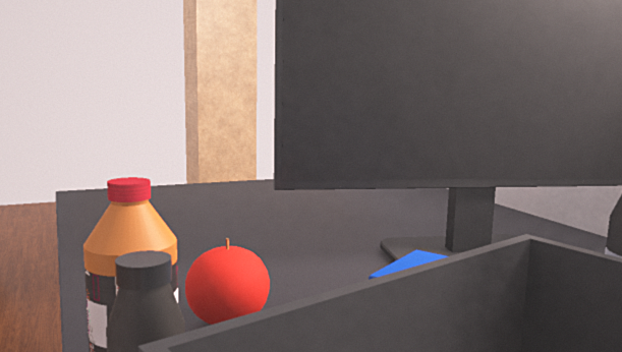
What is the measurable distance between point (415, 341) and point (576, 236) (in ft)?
2.043

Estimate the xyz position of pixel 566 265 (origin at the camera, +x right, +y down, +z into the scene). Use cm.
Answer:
(18.1, 6.3, 38.7)

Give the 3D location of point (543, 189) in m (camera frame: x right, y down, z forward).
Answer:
(0.410, 0.024, 0.968)

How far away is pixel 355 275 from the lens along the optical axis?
671 mm

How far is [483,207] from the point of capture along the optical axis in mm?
727

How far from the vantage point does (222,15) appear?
7.830ft

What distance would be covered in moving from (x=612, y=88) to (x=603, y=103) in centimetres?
2.3

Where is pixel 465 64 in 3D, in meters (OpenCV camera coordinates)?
(0.190, -0.137, 0.678)

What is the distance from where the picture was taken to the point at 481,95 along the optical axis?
0.688 m

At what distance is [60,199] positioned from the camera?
1.038 metres

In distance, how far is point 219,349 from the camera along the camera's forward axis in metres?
0.253

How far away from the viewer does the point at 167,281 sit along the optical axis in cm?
31.6

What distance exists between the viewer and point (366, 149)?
67.7cm

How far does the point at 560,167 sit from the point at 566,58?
0.462 ft

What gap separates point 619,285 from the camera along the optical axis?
0.359 m
